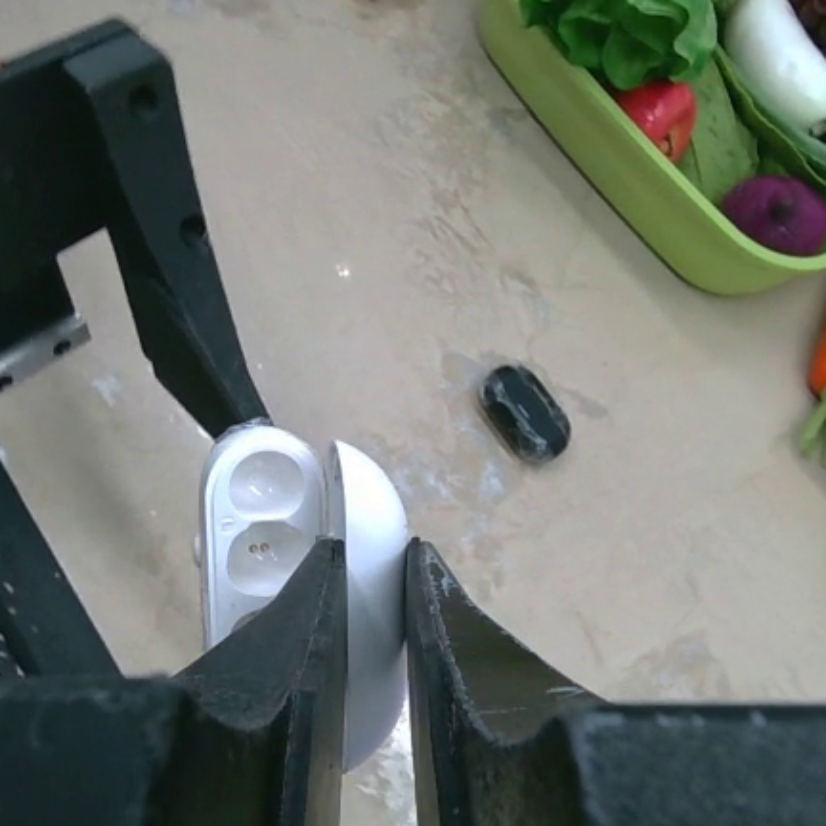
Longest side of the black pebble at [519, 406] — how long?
approx. 6.5 centimetres
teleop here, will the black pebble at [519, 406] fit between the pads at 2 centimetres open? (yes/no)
no
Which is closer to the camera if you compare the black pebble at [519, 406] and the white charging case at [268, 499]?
the white charging case
